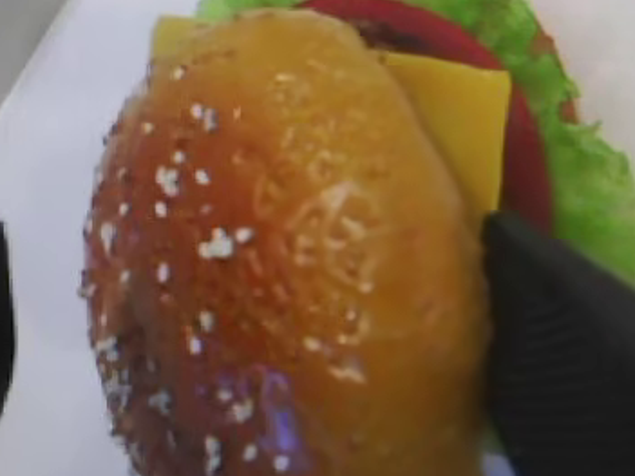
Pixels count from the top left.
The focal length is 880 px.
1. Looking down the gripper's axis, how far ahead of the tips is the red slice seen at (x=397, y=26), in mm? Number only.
68
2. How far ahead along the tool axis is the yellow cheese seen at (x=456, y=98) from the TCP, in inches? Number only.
1.4
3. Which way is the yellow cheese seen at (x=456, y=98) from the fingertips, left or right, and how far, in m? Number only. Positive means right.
0.037
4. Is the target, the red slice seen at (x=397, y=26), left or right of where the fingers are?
right
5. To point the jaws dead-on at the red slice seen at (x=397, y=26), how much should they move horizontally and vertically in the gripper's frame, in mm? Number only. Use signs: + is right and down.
33, -22
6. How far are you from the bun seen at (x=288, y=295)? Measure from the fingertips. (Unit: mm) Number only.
20
